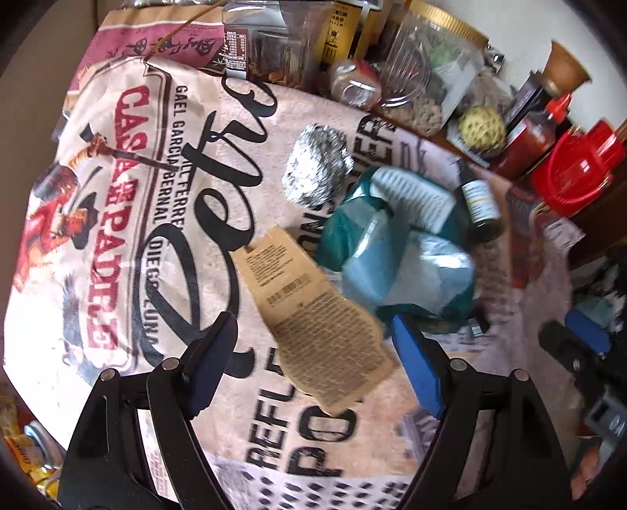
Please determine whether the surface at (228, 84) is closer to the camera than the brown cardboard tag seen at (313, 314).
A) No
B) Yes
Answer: A
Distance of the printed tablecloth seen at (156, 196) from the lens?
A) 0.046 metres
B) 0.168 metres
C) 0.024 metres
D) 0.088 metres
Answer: B
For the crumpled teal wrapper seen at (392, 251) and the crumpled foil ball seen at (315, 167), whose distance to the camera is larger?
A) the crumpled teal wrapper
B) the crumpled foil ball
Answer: B
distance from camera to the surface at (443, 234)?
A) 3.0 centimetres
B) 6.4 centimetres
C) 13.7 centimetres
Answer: C
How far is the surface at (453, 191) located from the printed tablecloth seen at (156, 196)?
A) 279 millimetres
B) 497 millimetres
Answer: A
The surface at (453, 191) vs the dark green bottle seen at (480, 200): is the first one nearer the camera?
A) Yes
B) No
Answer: B
